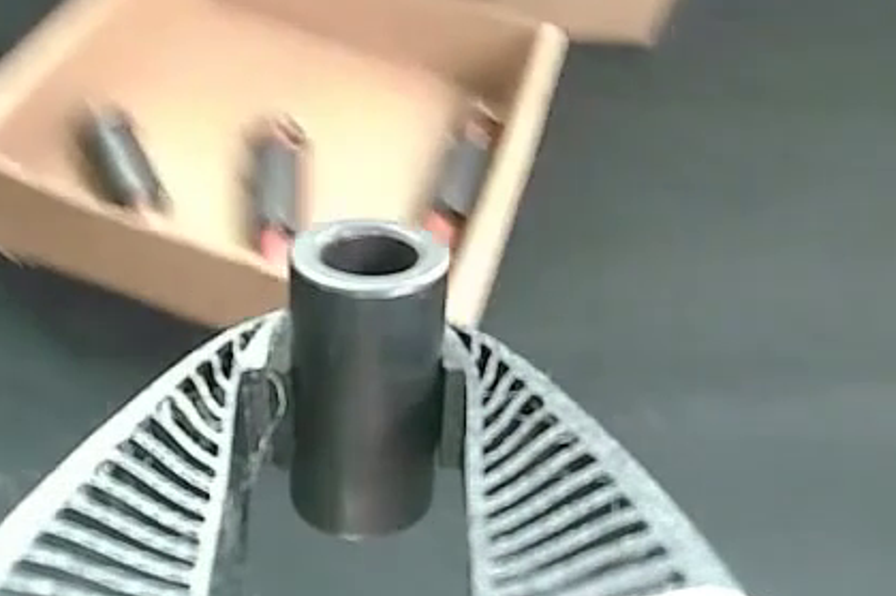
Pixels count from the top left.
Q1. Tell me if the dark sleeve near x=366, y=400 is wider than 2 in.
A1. Nope

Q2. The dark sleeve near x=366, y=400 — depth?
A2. 11.8 cm

